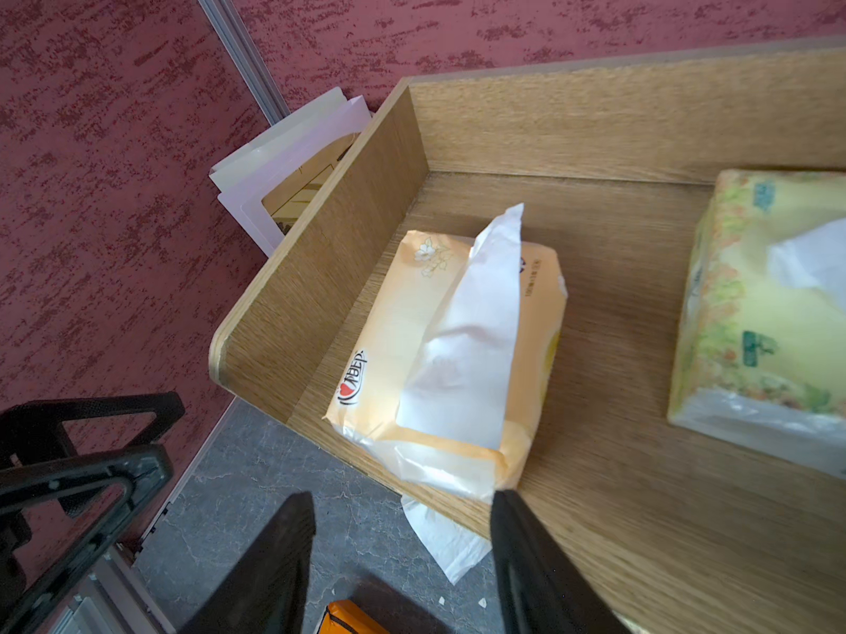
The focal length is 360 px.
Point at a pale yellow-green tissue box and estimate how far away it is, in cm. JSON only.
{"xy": [792, 377], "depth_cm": 13.3}
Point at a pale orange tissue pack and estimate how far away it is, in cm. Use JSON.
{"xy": [422, 456], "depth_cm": 15.8}
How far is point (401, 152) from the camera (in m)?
0.297
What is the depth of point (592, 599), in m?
0.062
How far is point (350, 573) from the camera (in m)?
0.476
